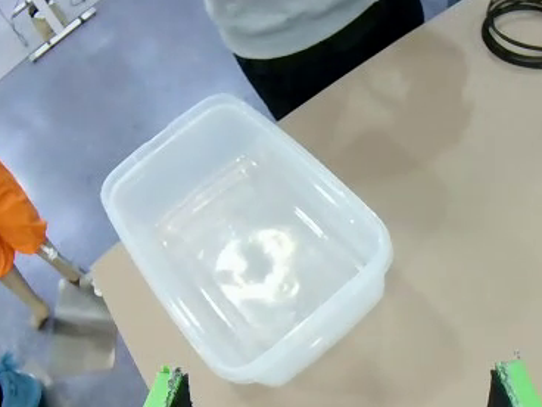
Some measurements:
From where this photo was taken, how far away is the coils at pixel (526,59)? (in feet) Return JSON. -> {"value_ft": 2}
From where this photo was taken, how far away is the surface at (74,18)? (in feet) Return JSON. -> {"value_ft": 11}
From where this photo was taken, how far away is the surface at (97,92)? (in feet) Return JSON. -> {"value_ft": 9}
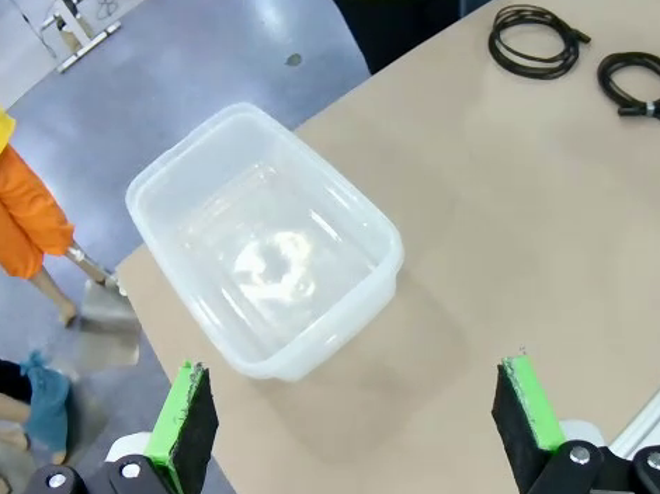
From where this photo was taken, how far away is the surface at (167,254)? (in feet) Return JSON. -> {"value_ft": 2}
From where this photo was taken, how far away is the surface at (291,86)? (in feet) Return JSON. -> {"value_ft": 7}
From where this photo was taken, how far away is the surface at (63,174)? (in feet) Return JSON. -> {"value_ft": 8}
